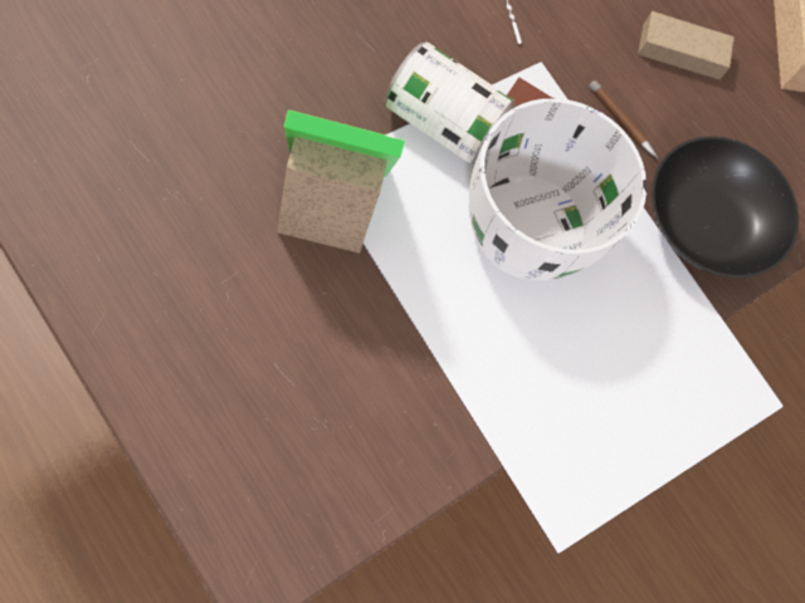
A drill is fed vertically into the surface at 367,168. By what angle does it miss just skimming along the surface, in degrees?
90°.
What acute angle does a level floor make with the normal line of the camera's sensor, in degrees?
68°.
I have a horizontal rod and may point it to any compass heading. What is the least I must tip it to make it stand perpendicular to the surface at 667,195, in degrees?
52°.
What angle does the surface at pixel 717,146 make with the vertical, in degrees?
30°.
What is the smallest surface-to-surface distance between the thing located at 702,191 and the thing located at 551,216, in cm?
4.3 centimetres.
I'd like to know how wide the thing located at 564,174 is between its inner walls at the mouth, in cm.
14.7 centimetres.
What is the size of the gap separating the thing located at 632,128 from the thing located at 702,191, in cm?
2.5 centimetres.
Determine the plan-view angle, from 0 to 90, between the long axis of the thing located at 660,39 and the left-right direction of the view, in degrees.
14°.
